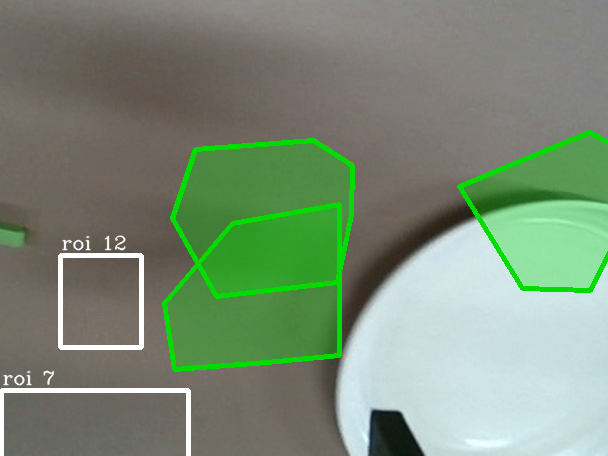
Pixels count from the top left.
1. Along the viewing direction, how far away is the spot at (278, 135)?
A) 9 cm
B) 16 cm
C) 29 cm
C
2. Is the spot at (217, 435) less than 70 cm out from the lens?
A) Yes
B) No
A
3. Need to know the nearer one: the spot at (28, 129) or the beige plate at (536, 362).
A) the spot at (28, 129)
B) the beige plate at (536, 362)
A
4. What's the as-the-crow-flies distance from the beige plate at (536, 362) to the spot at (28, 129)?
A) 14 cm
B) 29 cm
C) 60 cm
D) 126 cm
B
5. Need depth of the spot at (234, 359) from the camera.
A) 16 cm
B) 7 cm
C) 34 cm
C
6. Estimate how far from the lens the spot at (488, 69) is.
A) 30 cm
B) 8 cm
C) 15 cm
A
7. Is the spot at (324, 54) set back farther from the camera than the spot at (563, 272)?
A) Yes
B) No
B
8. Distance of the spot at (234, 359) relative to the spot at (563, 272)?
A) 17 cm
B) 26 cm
A
